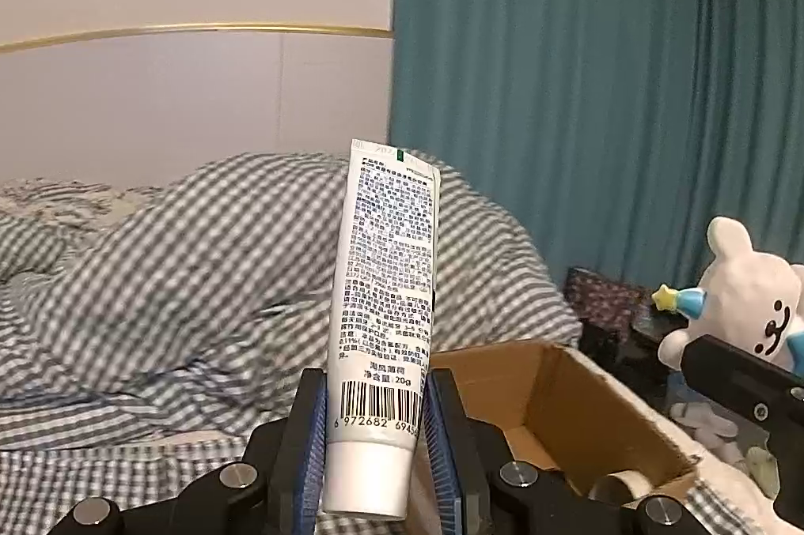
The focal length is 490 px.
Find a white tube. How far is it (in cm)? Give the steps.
Position in the image: (385, 258)
Edge pixels: (331, 326), (430, 333)
Span in pixels = √((430 - 331)² + (333 - 326)²) = 99 px
Actual span ≈ 2.6 cm
Depth = focal length · actual span / span in pixels = 490 · 2.6 / 99 = 12.9 cm
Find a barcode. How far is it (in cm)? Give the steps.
Position in the image: (359, 397)
Edge pixels: (341, 398), (418, 410)
Span in pixels = √((418 - 341)² + (410 - 398)²) = 78 px
Actual span ≈ 1.9 cm
Depth = focal length · actual span / span in pixels = 490 · 1.9 / 78 = 11.9 cm
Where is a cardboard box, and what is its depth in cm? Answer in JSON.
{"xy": [561, 412], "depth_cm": 54.1}
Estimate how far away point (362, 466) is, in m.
0.108
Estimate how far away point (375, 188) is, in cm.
14.7
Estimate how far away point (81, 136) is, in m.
1.163
